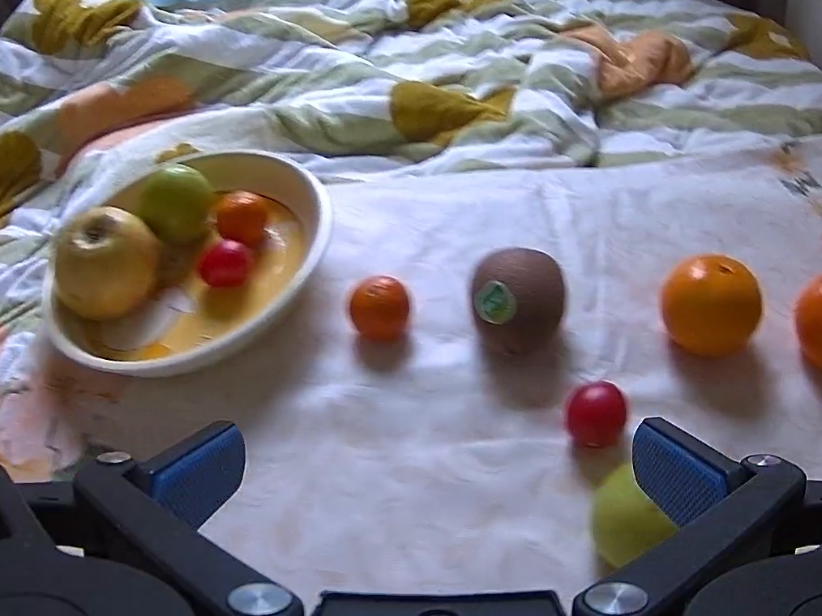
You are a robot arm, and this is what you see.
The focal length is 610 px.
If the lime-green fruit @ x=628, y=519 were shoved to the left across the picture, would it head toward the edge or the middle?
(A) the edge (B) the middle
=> (B) the middle
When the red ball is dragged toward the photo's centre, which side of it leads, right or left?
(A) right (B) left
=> (B) left
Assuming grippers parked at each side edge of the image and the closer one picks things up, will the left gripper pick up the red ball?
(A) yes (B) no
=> (B) no
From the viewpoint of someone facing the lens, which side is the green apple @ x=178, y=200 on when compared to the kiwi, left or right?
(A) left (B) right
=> (B) right
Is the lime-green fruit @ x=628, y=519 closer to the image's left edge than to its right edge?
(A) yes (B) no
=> (B) no
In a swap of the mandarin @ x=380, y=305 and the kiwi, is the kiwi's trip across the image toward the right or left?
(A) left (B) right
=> (A) left
